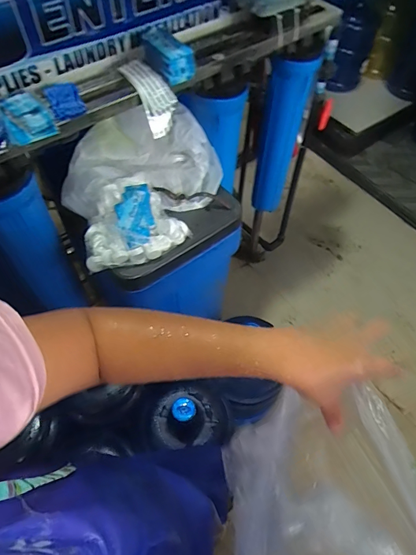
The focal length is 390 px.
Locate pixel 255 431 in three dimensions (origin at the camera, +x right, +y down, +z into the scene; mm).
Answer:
(57, 183, 460)

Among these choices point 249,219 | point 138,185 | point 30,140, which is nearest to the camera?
point 30,140

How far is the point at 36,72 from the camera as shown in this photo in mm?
672

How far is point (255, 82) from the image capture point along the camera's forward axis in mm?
1119

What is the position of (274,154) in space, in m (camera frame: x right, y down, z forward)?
(0.189, -0.353, 1.105)

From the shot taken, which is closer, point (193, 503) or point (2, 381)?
point (2, 381)

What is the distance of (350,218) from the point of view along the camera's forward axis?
1886 millimetres

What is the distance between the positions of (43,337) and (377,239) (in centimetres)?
180.7

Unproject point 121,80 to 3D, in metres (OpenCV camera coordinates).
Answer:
(-0.153, -0.348, 0.684)

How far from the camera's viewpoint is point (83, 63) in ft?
2.40

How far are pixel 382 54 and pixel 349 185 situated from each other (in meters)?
0.79

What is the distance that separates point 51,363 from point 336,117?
2.00 m

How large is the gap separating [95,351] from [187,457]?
0.67m

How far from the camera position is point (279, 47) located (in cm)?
83.5

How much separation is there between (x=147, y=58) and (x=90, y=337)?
56.9cm

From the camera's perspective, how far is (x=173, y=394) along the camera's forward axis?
102.7 centimetres

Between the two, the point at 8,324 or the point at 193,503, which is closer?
the point at 8,324

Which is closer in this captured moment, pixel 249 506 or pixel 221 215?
pixel 249 506

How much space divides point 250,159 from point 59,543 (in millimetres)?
1363

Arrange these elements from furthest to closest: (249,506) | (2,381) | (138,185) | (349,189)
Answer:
(349,189)
(138,185)
(249,506)
(2,381)

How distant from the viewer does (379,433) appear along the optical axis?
14.72 inches

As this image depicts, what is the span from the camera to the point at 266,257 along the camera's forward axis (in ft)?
5.59

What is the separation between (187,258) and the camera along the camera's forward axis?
0.81m
